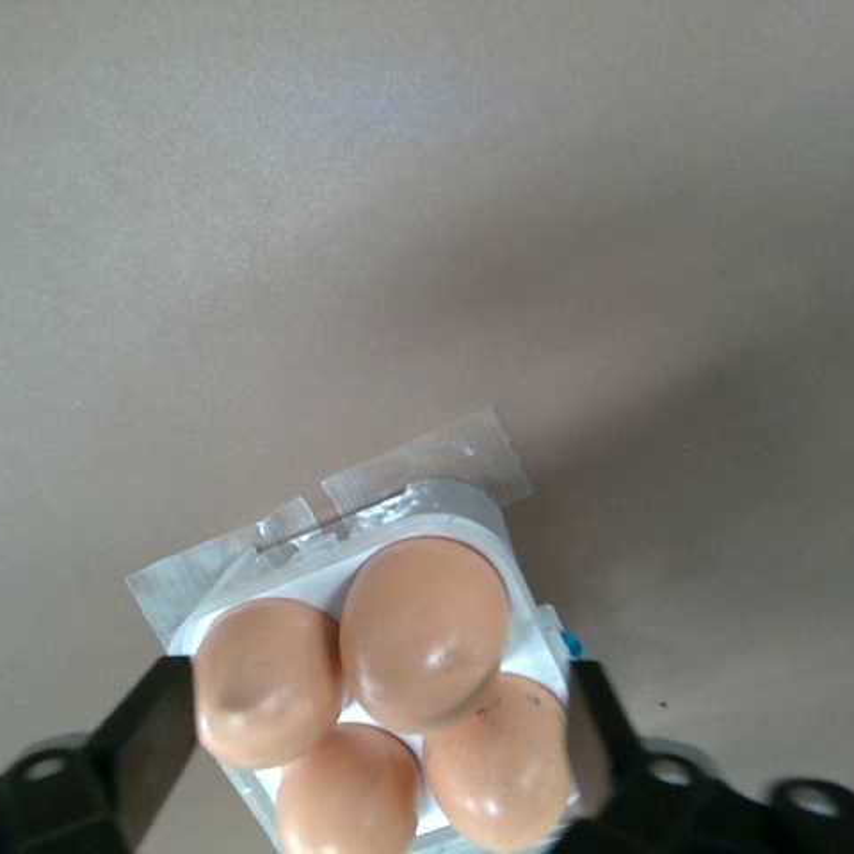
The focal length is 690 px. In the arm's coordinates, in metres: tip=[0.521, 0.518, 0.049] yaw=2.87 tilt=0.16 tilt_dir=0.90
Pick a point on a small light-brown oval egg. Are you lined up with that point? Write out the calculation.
Small light-brown oval egg: pixel (349, 792)
Going straight down, the gripper lands at: (386, 680)
Offset right in the image ≈ -0.009 m
Offset up in the image ≈ -0.027 m
Image right, in the arm's axes = (cos(yaw), sin(yaw)) = (cos(2.87), sin(2.87)) = (-0.963, 0.268)
Image up, in the arm's axes = (-sin(yaw), cos(yaw)) = (-0.268, -0.963)
Move = offset right × image right + offset up × image up = -0.009 × (-0.963, 0.268) + (-0.027) × (-0.268, -0.963) = (0.016, 0.024) m
Goal = tip + move = (0.521, 0.518) + (0.016, 0.024) = (0.537, 0.542) m
Length of the move = √(0.016² + 0.024²) = 0.029 m
Lined up (within 0.02 m)? 0.029 ≥ 0.02, so no
